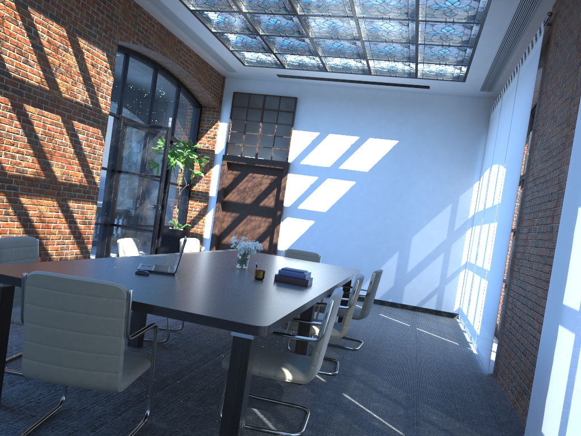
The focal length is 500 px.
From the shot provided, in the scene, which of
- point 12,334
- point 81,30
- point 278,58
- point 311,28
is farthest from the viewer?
point 278,58

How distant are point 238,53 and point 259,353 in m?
6.48

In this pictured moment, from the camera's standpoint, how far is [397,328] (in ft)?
23.9

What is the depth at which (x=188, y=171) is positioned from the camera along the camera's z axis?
1024 centimetres

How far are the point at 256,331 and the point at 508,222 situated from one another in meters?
4.09

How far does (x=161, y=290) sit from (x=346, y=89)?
7499 millimetres

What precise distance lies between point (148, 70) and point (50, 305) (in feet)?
22.1

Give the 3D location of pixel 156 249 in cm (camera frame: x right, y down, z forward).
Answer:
(-251, 21, 939)

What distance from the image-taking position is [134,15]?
6956 millimetres

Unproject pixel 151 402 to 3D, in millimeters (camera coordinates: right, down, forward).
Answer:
(-851, 1006, 3073)

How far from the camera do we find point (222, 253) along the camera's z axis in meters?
6.19

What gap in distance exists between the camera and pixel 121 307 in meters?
2.45

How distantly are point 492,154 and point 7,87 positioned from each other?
658 cm

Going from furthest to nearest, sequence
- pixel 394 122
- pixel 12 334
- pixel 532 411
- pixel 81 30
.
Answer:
pixel 394 122
pixel 81 30
pixel 12 334
pixel 532 411

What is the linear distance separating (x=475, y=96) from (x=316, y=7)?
4039 millimetres

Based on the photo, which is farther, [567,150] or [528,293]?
[528,293]

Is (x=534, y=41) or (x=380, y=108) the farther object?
(x=380, y=108)

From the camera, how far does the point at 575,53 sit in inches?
163

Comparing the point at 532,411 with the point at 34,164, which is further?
the point at 34,164

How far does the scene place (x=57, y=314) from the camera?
2.45 metres

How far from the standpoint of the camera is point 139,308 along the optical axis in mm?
2606

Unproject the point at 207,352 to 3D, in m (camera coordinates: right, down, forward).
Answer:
(-0.78, 1.07, 4.70)

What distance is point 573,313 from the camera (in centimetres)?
296
